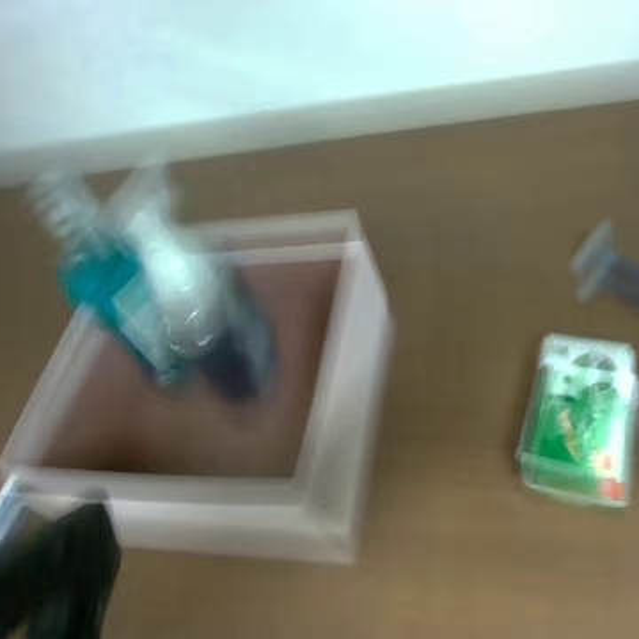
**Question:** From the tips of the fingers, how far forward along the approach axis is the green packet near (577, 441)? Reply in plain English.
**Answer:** The forward offset of the green packet near (577, 441) from the gripper's fingertips along the gripper's axis is 20.4cm.

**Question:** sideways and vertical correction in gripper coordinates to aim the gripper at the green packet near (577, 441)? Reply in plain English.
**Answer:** The sideways and vertical offset from the gripper's axis to the green packet near (577, 441) is 10.6cm to the right and 13.3cm down.

